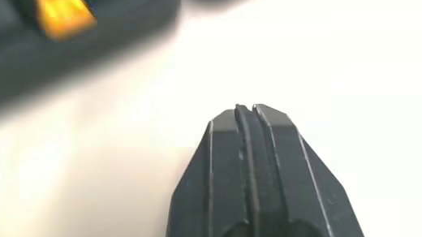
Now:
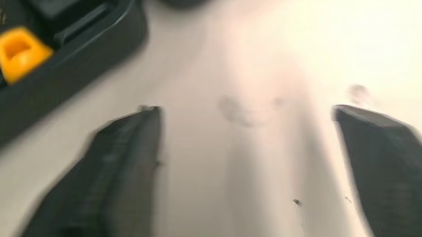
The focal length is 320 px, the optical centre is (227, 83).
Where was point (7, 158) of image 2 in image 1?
[6, 112]
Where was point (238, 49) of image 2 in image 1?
[251, 48]
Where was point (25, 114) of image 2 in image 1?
[42, 63]
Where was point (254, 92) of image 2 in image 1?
[263, 87]
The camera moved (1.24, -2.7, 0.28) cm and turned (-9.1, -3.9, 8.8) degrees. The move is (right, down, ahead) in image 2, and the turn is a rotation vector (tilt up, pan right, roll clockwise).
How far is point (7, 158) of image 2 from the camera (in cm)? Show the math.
In image 1: (6, 112)
Lens distortion: small
Without the rotation = (6, 112) rotated by (9.1, 3.9, -8.8) degrees = (41, 91)
Parallax in y = 91 - 158 = -67 px
Pixels from centre = 91 - 83 = 8 px
Depth = (focal length · move down - pixels from centre · move ahead) / parallax = (320 · (-2.7) - 8 · 0.28) / (-67) = (-864 - 2.24) / (-67) = -866.24 / (-67) = 12.9 cm
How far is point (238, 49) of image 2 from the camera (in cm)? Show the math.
In image 1: (251, 48)
Lens distortion: small
Without the rotation = (251, 48) rotated by (9.1, 3.9, -8.8) degrees = (264, -10)
Parallax in y = -10 - 49 = -59 px
Pixels from centre = -10 - 83 = -93 px
Depth = (focal length · move down - pixels from centre · move ahead) / parallax = (320 · (-2.7) - (-93) · 0.28) / (-59) = (-864 - (-26.04)) / (-59) = -837.96 / (-59) = 14.2 cm
